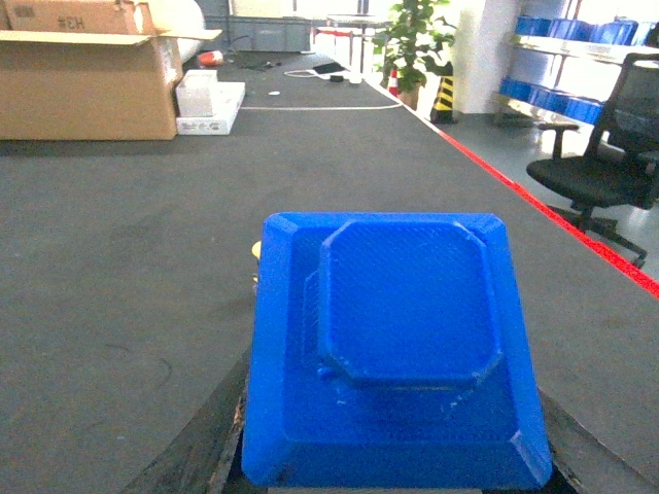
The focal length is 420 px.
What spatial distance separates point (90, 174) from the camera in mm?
887

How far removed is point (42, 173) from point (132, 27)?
0.409 meters

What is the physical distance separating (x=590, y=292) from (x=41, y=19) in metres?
1.243

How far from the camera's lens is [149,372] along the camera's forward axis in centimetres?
42.9

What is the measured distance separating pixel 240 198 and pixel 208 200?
0.061m

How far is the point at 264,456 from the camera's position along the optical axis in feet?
0.200

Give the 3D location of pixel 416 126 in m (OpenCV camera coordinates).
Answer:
(0.242, -0.412, 1.296)

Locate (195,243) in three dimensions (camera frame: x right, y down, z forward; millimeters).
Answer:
(-228, -22, 658)

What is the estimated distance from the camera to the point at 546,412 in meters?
0.069

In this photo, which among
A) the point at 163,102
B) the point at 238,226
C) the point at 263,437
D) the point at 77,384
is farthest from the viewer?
the point at 163,102

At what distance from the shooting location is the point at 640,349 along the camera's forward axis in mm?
489

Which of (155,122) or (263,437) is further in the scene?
(155,122)

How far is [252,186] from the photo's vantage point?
86.8 cm

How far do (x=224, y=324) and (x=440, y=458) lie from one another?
461 mm

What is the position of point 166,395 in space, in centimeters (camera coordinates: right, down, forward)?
(-16.9, 13.6, 40.6)

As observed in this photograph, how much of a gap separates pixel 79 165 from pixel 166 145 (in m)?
0.205

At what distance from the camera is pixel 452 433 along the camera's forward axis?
0.202ft

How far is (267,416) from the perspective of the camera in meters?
0.062

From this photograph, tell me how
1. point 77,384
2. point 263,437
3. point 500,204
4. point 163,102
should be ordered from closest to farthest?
1. point 263,437
2. point 77,384
3. point 500,204
4. point 163,102

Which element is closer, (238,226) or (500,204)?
(238,226)

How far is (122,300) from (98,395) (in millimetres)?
155

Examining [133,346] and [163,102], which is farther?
[163,102]

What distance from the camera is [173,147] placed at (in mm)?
1046
